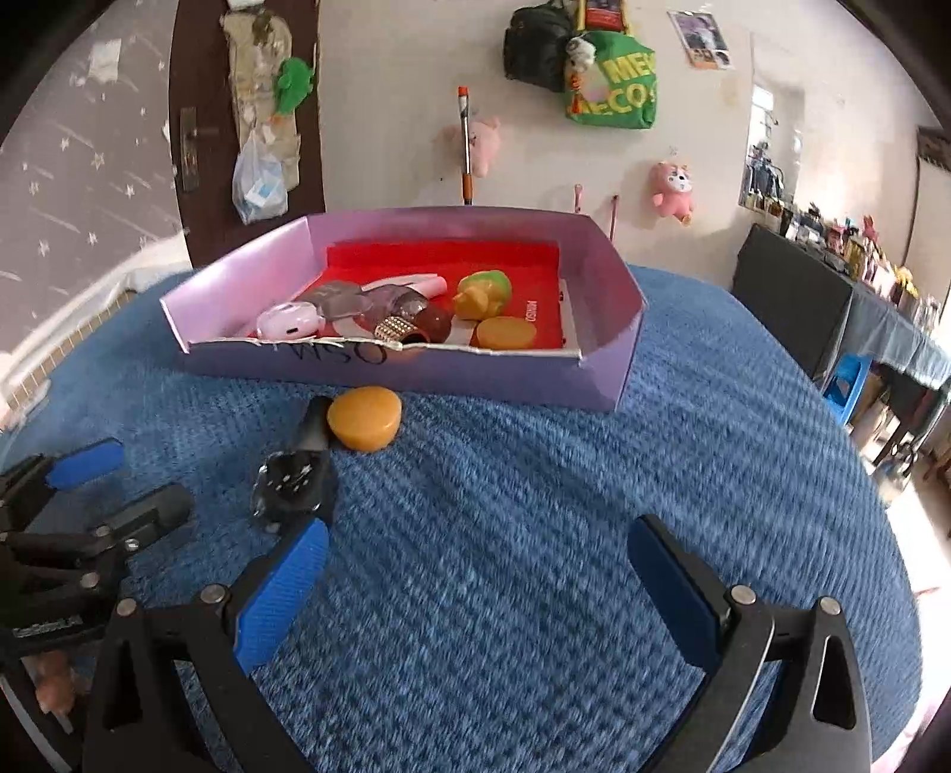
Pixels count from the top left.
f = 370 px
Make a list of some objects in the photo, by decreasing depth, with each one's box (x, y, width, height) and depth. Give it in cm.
- pink plush toy: [445, 117, 56, 61]; 100.1 cm
- pink plush toy: [651, 163, 42, 62]; 97.2 cm
- clear plastic bag: [232, 128, 56, 97]; 78.0 cm
- pink plastic object: [407, 275, 41, 23]; 29.4 cm
- yellow green toy: [453, 270, 59, 51]; 24.3 cm
- pink plastic object: [257, 301, 69, 40]; 23.5 cm
- purple cardboard box: [161, 207, 486, 204]; 23.3 cm
- orange round object: [476, 316, 61, 34]; 22.0 cm
- orange round object: [327, 386, 75, 67]; 16.5 cm
- black plastic object: [251, 396, 87, 138]; 13.4 cm

